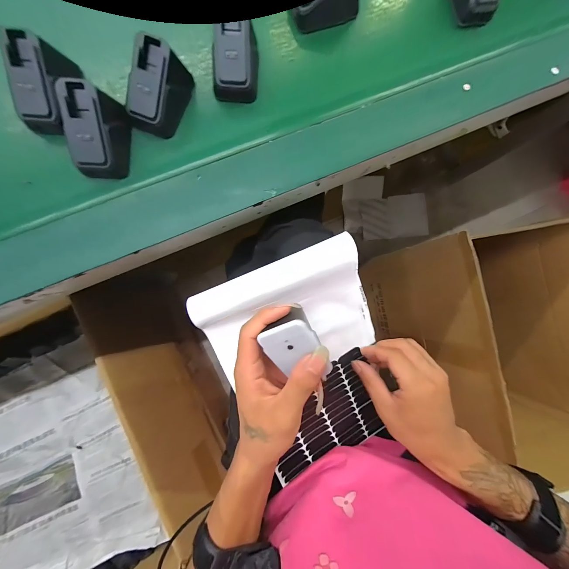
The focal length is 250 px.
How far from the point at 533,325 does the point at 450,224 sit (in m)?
0.53

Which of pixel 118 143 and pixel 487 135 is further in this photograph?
pixel 487 135

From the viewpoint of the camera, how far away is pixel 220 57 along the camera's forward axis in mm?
225

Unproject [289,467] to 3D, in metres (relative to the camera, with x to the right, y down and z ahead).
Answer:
(0.006, 0.217, 0.299)

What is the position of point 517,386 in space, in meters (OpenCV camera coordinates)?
(0.658, 0.287, 0.709)

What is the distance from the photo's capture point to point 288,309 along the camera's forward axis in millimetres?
212

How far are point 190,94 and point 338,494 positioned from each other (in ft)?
1.43

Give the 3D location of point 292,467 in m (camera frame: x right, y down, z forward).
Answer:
(0.009, 0.218, 0.300)

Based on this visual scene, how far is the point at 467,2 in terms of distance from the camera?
26.1cm

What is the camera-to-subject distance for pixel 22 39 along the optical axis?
0.658ft

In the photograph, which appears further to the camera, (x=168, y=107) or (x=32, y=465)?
(x=32, y=465)

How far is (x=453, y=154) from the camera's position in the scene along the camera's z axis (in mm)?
905

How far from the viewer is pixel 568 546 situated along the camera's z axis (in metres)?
0.23

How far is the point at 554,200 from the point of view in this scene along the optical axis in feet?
3.83

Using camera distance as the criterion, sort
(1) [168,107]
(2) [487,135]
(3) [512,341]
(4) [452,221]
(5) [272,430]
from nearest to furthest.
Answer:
(5) [272,430]
(1) [168,107]
(3) [512,341]
(2) [487,135]
(4) [452,221]

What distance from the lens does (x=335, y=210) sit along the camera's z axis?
0.98m

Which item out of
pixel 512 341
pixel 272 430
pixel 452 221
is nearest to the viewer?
pixel 272 430

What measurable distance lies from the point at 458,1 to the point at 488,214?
99.6 centimetres

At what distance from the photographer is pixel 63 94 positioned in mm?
198

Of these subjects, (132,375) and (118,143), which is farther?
(132,375)

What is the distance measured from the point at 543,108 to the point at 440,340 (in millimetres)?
667

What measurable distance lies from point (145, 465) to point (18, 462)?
0.25 m

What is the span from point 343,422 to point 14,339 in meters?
0.63
